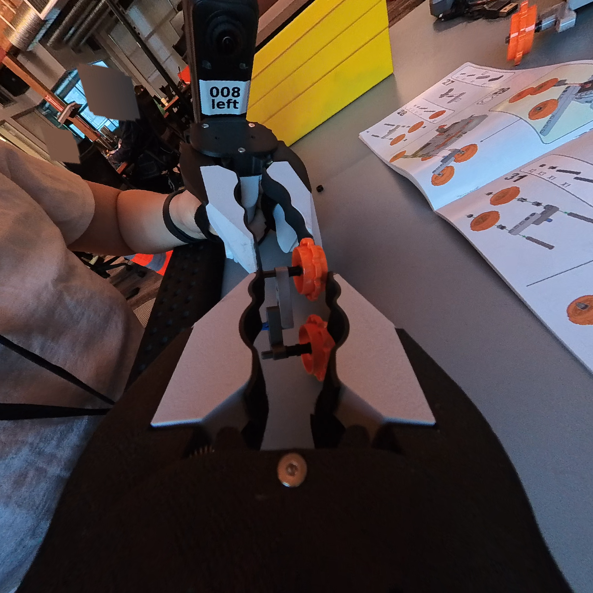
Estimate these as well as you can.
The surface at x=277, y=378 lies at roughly eighteen centimetres from the camera.
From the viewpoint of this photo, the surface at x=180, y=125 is four hundred fifty-two centimetres away.
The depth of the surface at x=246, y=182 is twenty-two centimetres.
